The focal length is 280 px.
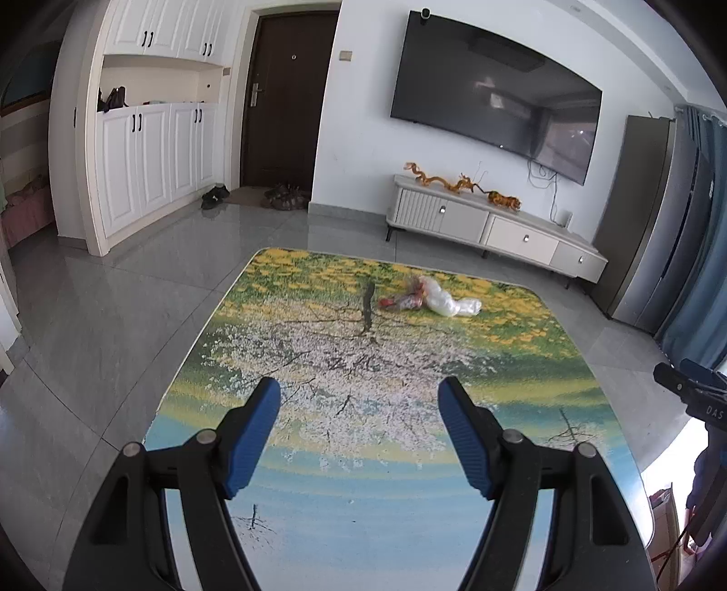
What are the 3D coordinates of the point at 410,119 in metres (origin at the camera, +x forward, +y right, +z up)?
(1.513, 0.333, 1.227)

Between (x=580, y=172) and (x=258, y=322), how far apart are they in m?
2.38

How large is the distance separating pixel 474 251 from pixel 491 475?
2110mm

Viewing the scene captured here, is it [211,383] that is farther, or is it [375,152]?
[375,152]

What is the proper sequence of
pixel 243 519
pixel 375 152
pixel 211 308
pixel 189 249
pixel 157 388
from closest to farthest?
pixel 243 519 < pixel 157 388 < pixel 211 308 < pixel 189 249 < pixel 375 152

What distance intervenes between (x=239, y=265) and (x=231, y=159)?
1672 mm

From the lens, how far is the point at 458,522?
0.17m

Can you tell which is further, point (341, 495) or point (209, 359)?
point (209, 359)

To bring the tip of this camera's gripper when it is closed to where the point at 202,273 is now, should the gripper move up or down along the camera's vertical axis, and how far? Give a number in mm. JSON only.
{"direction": "up", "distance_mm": 198}

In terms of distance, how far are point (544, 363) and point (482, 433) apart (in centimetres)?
37.3

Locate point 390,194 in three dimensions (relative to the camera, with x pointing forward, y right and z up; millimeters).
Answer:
(1894, 225, 804)

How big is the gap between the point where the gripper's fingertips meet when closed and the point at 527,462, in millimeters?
87

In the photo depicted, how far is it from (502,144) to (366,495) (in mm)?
2076

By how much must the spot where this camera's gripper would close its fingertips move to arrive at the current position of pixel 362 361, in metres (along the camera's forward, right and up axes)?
(0.187, 0.003, -0.028)

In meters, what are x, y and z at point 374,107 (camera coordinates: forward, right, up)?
(1.549, 0.098, 1.353)

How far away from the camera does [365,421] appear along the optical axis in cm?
25.3

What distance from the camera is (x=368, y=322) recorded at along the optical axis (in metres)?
0.38

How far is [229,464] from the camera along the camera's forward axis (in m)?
0.06

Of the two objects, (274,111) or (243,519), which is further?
(274,111)

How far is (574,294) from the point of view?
1752mm

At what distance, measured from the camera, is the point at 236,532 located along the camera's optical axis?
0.14m

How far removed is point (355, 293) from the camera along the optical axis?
1.402ft

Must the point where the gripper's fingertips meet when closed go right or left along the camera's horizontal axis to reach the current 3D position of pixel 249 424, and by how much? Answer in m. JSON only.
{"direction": "left", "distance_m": 0.035}

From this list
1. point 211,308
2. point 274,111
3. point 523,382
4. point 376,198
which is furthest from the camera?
point 274,111

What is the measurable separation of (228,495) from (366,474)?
18.1 cm

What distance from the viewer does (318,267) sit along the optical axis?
1.571 feet

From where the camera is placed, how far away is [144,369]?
717 millimetres
